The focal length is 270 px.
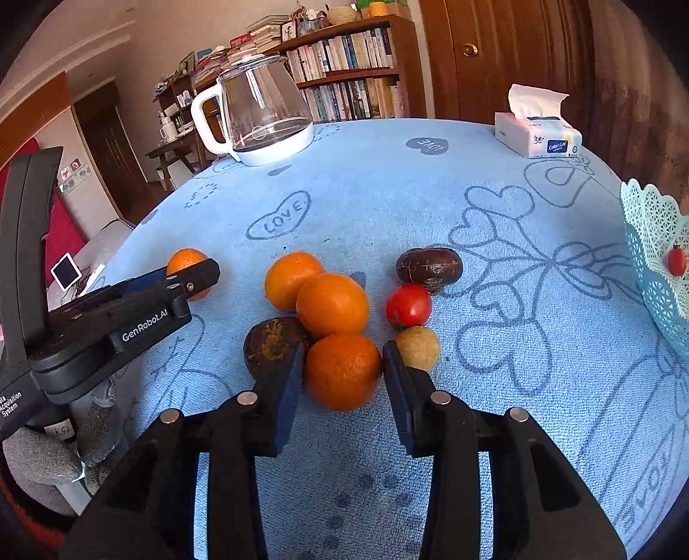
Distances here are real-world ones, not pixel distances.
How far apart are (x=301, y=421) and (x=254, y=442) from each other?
6.7cm

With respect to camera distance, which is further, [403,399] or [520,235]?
[520,235]

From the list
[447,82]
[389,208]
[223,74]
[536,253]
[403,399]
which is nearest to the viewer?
[403,399]

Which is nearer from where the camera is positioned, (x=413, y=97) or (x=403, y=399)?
(x=403, y=399)

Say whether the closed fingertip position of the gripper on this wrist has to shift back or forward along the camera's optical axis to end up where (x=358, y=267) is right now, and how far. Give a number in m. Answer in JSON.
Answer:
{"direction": "forward", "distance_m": 0.063}

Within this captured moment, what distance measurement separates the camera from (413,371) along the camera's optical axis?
0.314 ft

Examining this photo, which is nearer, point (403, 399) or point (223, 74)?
point (403, 399)

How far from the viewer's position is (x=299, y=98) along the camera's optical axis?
1.198 feet

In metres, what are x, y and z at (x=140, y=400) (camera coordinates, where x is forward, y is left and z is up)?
(0.140, 0.150, -0.088)

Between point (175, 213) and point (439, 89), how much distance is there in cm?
127.3

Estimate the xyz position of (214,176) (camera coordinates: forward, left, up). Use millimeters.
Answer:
(399, 222, 185)

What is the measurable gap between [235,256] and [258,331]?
0.12m

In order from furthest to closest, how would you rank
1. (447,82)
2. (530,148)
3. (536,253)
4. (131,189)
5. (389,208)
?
(131,189) → (447,82) → (530,148) → (389,208) → (536,253)

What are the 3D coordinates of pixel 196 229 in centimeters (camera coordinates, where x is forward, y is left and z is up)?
(28.5, 17.8, 6.5)

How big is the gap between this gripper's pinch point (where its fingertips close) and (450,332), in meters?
0.06

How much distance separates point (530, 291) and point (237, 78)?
1.540 feet

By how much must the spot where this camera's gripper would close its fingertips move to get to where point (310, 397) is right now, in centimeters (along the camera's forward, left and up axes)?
(0.3, 1.8, -2.6)

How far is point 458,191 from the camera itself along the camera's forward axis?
9.15 inches

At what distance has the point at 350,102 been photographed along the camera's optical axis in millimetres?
1114

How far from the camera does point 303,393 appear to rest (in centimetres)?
13.4

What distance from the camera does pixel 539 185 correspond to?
0.22 meters

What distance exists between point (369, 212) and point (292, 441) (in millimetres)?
195

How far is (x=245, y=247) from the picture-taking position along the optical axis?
0.24 metres

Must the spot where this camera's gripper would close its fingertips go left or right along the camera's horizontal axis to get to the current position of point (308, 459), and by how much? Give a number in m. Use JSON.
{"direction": "left", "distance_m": 0.018}

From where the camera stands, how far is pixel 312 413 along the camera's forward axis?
126mm

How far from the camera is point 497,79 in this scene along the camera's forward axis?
76.9 centimetres

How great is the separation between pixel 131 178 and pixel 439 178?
5.13 meters
